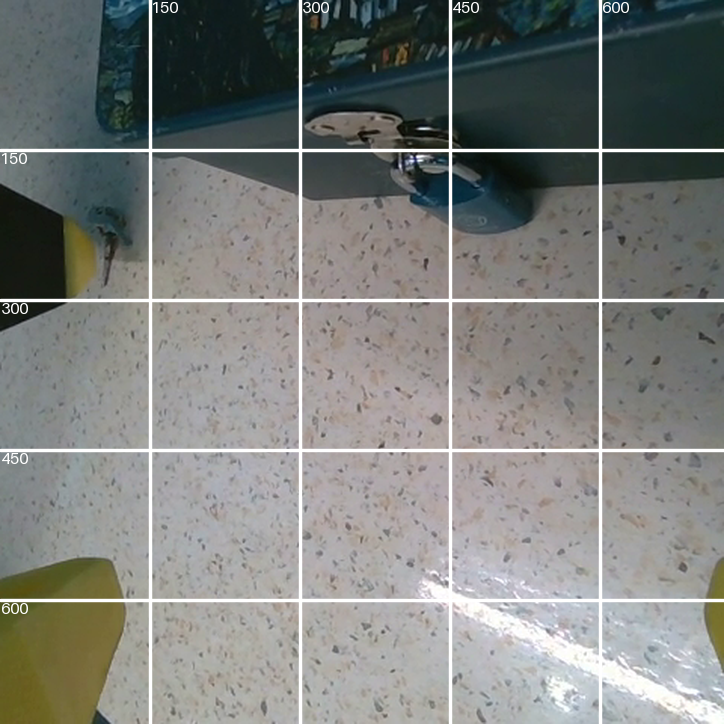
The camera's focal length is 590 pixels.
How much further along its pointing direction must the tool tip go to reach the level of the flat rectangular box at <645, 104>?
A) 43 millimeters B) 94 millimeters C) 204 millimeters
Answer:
A)
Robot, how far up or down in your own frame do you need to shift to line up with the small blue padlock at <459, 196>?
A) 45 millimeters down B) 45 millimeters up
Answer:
B)
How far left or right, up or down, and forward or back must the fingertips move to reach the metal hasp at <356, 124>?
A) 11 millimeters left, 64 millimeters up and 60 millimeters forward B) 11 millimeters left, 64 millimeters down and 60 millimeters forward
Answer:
A)
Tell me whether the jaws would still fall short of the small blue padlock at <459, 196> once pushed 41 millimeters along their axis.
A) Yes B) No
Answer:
A)
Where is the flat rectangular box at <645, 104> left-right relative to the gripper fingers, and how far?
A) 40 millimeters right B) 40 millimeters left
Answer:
A)
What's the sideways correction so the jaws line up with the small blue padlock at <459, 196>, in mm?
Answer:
12 millimeters right
